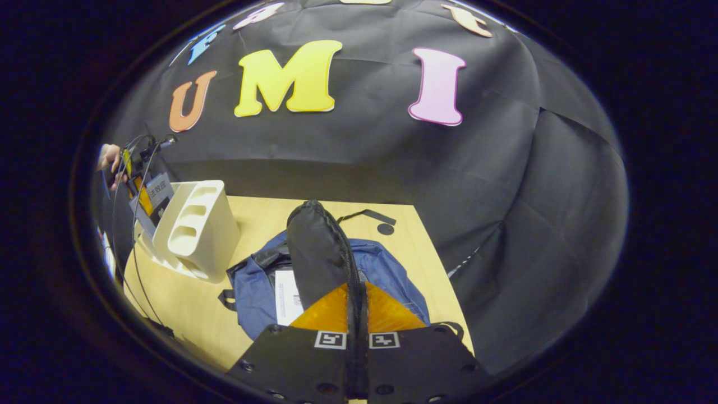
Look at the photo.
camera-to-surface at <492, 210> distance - 0.63 metres.
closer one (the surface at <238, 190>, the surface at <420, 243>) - The surface at <420, 243>.
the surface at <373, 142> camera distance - 0.52 metres.
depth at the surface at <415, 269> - 0.47 metres.
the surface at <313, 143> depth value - 0.53 metres.
